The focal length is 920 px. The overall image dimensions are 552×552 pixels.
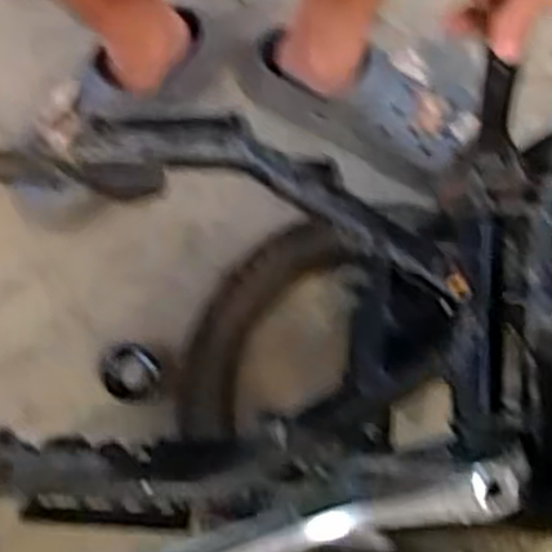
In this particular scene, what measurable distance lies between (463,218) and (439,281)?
1.74 inches

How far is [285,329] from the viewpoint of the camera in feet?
3.00

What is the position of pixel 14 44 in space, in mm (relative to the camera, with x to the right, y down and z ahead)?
(-284, -254, 1009)

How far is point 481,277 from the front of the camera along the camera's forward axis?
0.50 m

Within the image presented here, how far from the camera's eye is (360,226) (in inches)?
20.43

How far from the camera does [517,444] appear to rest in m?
0.47

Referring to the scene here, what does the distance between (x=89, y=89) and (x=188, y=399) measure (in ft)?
1.02

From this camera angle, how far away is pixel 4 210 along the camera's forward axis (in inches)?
36.63

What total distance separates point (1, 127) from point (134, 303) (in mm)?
242

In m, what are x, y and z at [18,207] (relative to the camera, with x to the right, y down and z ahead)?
(-0.254, -0.069, 0.922)

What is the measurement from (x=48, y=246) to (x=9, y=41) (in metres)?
0.25

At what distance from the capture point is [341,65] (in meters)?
0.85

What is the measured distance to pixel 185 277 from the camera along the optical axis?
3.008 ft

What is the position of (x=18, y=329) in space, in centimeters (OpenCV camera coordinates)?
(-24.9, 5.1, 91.0)

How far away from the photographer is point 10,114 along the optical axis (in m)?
0.98

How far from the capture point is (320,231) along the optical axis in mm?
854

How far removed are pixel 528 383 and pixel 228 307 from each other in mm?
420
